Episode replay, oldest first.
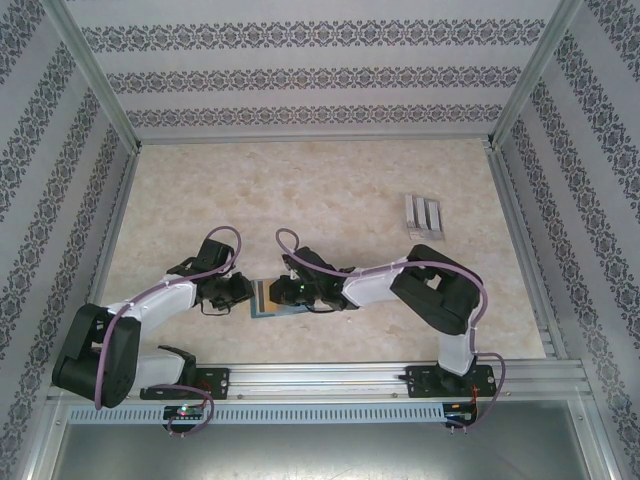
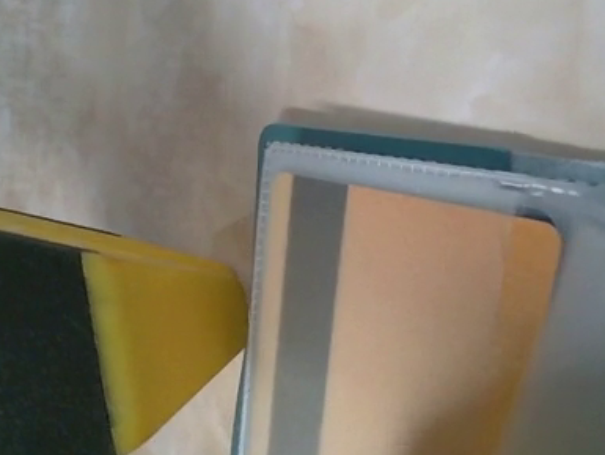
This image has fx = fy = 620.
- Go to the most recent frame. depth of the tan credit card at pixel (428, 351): 9.3 centimetres.
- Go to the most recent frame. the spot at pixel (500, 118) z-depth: 9.1 centimetres.
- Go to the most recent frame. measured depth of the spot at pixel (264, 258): 12.3 centimetres.
